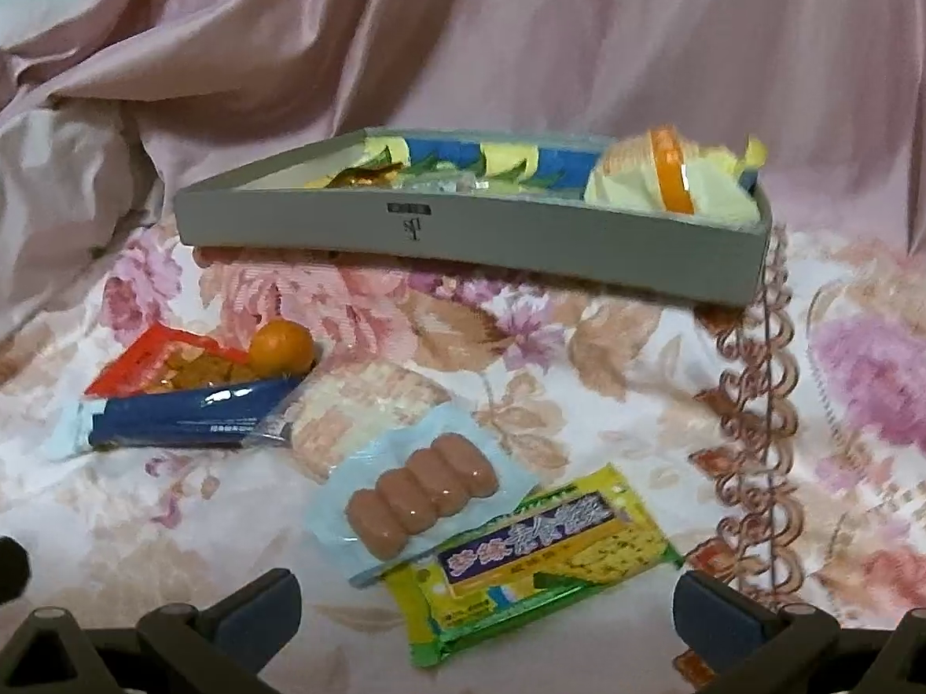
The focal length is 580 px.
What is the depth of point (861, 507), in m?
0.226
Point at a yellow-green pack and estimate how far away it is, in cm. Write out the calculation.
Pixel: (536, 565)
Edges: (403, 614), (649, 512)
Size in the image = sqrt((649 - 403)^2 + (614 - 512)^2) = 266 px
Physical size ≈ 10.5 cm
Depth = focal length * physical size / size in the image = 580 * 10.5 / 266 = 22.9 cm
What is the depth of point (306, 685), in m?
0.192
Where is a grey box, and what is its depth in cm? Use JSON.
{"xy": [481, 247], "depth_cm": 27.0}
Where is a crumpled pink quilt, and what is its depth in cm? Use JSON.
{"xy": [560, 23], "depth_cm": 47.2}
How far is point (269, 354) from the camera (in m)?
0.297
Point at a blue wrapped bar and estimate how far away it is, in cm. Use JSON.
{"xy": [190, 420], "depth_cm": 28.2}
